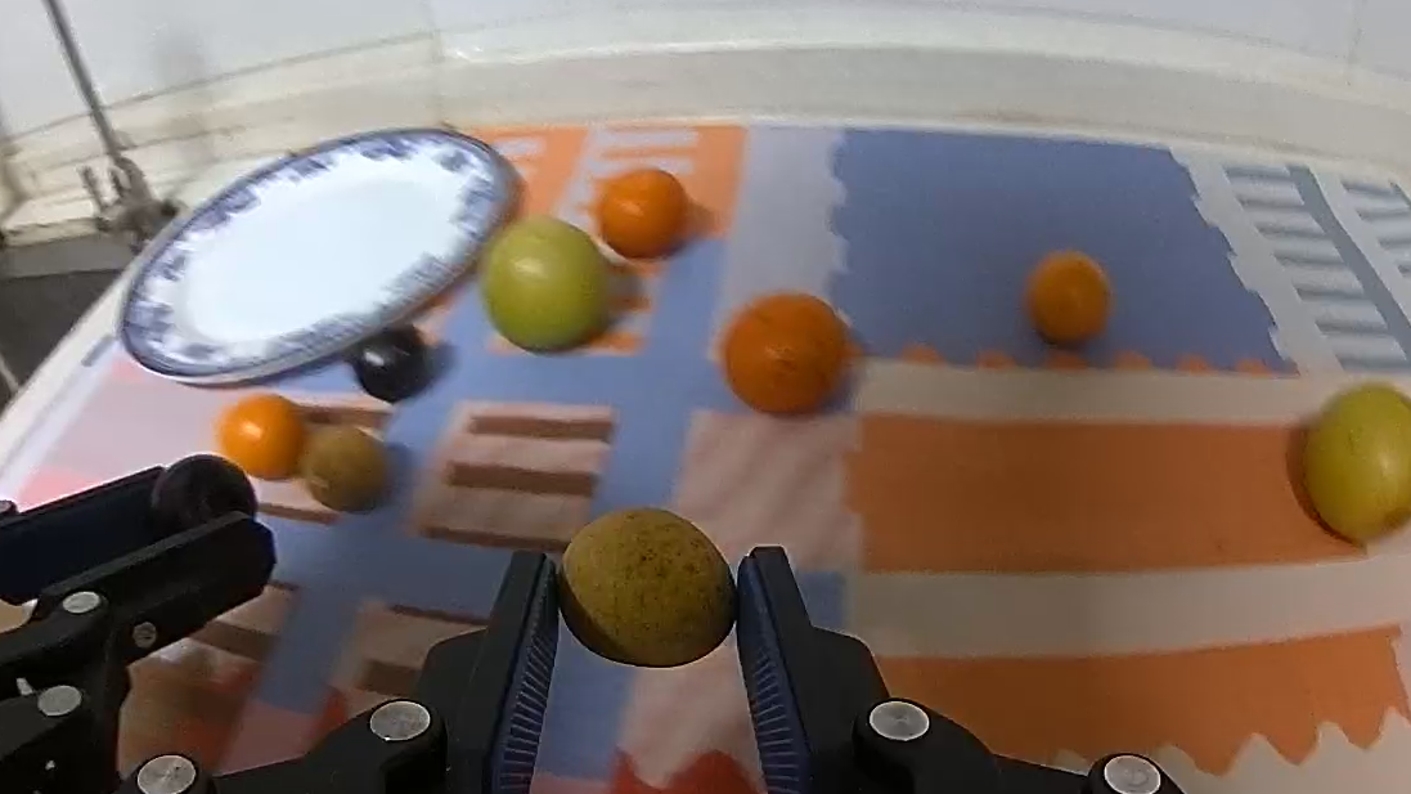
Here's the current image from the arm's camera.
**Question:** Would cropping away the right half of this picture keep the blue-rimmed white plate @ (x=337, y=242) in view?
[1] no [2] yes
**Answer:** 2

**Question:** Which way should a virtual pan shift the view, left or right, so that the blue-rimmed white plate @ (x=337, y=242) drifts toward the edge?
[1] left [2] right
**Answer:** 2

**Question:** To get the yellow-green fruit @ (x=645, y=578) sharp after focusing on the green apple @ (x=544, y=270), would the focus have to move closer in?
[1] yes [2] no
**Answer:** 1

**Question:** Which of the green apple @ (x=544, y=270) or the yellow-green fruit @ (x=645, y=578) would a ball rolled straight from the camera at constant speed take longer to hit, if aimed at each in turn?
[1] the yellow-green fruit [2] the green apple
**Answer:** 2

